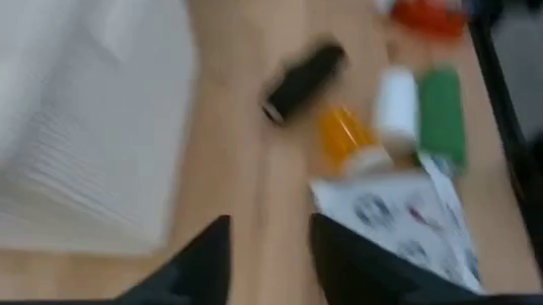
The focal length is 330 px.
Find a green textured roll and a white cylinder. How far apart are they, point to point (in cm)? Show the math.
Green textured roll: at (441, 99), depth ≈ 29.5 cm
White cylinder: at (395, 118), depth ≈ 29.2 cm
Difference across the image ≈ 4.7 cm
Depth difference = 29.5 − 29.2 = 0.3 cm
Total distance = √(difference across the image² + depth difference²) = √(4.7² + 0.3²) = 4.7 cm
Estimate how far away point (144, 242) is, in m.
0.281
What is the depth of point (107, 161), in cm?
20.2
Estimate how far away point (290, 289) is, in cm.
27.9
